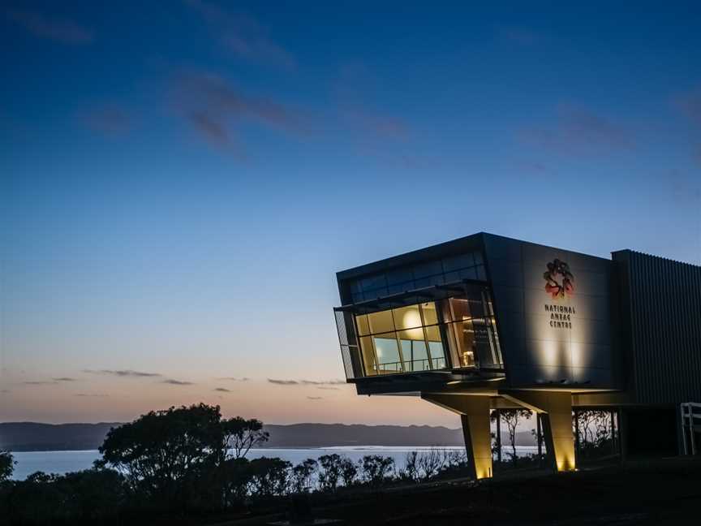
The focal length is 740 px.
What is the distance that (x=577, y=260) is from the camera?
4266 cm

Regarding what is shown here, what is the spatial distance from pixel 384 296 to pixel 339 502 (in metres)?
13.9

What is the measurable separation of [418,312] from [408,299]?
88 cm

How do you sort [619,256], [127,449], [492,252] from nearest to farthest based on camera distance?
[492,252] → [619,256] → [127,449]

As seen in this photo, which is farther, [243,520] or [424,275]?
[424,275]

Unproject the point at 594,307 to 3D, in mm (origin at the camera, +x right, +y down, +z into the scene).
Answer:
(14300, 2593, 43250)

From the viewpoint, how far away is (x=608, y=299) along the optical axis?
145 ft

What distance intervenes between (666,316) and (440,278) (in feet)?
53.4

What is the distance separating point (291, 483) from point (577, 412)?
1170 inches

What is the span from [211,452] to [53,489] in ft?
42.2

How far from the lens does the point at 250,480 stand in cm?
5991

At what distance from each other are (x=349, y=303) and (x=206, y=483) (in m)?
19.6

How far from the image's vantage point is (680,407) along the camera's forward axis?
47281mm

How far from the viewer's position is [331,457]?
6631 cm

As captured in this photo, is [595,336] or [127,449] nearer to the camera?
[595,336]

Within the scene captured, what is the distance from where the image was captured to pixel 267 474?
61.0m

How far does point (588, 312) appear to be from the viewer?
42906 millimetres

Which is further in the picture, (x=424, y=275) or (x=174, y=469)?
(x=174, y=469)

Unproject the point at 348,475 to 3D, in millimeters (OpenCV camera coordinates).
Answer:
(-168, 17605, 61188)

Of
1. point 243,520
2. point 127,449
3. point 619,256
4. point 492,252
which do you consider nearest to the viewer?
point 243,520

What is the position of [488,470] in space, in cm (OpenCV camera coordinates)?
(857, 1291, 4594)

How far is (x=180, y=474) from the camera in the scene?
55.2 m

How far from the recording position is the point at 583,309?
140 feet
